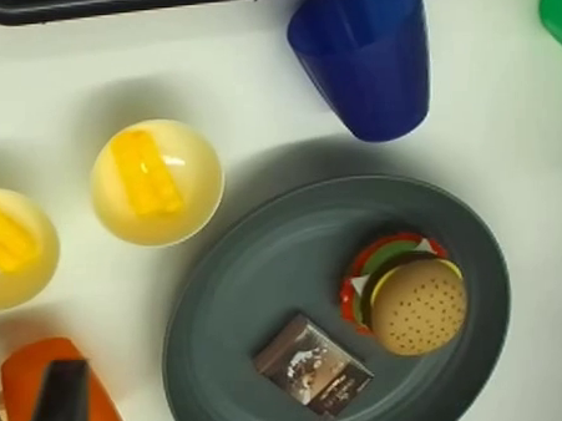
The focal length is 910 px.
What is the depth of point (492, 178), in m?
0.64
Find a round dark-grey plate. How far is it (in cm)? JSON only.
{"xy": [269, 272], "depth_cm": 62.7}
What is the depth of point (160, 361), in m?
0.65
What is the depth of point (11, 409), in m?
0.59
